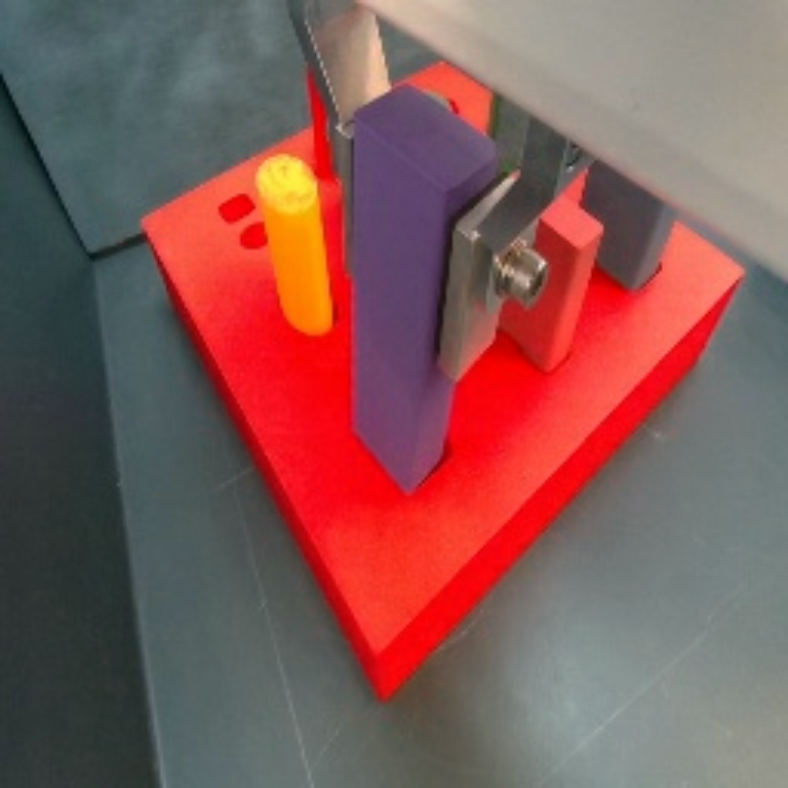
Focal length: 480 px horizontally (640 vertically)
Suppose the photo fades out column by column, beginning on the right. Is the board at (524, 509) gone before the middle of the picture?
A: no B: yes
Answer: B
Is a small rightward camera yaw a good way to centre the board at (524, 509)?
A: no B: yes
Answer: B
